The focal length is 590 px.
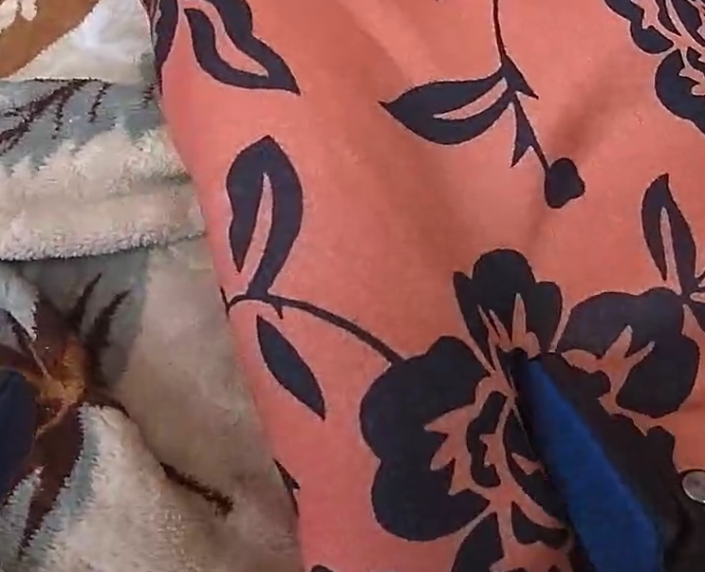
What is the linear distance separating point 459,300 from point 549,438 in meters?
0.029

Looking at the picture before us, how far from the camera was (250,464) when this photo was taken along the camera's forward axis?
13.2 cm

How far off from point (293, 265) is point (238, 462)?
61mm

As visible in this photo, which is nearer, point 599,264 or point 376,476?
point 376,476

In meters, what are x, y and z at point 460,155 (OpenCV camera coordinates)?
(0.023, -0.026, 0.116)

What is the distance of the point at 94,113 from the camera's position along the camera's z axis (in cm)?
16.6

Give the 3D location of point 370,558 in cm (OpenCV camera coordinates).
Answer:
(0.4, 4.2, 8.3)

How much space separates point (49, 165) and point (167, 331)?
6.6 cm

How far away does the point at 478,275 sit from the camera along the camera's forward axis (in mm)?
108

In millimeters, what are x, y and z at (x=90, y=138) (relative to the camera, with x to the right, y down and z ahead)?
(-81, -45, 163)

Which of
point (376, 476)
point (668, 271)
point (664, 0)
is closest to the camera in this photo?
point (376, 476)

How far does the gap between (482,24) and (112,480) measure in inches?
5.42

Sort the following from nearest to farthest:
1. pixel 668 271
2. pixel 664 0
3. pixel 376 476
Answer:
pixel 376 476, pixel 668 271, pixel 664 0

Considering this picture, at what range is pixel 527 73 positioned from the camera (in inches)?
4.83

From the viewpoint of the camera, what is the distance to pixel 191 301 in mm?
153

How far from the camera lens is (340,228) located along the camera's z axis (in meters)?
0.096

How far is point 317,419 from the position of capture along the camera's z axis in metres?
0.091

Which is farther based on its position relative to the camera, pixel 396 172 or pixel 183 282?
pixel 183 282

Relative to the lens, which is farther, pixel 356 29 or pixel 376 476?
pixel 356 29

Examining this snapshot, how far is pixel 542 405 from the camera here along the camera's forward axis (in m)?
0.097

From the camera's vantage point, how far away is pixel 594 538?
78 millimetres

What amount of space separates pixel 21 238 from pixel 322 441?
10.9cm

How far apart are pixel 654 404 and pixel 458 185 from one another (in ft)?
0.191
